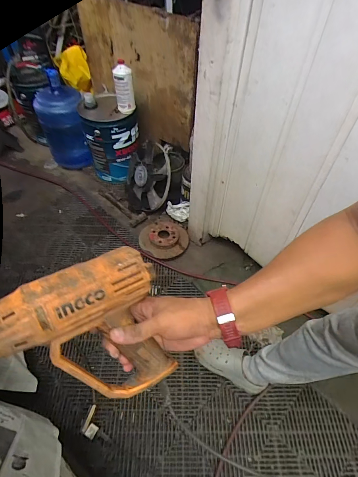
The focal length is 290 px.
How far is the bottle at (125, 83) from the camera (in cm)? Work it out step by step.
Endpoints: (120, 58), (127, 114)
Actual size ≈ 26.4 cm
Size in the image = √((127 - 120)² + (114 - 58)²) = 56 px
Distance = focal length × actual size / size in the image = 290 × 26.4 / 56 = 136.7 cm
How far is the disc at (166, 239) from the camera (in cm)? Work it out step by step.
Endpoints: (138, 239), (189, 239)
Actual size ≈ 24.9 cm
Size in the image = 189 - 138 = 51 px
Distance = focal length × actual size / size in the image = 290 × 24.9 / 51 = 141.6 cm
